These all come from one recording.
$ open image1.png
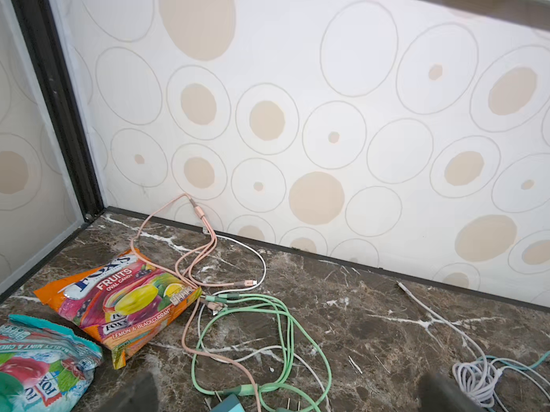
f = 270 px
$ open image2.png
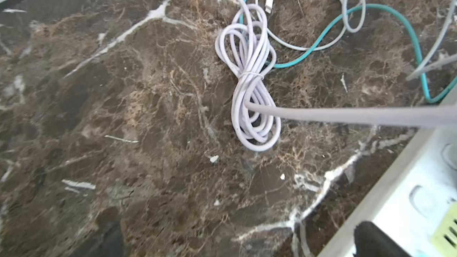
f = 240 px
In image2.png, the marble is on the left.
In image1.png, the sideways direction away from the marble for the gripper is left.
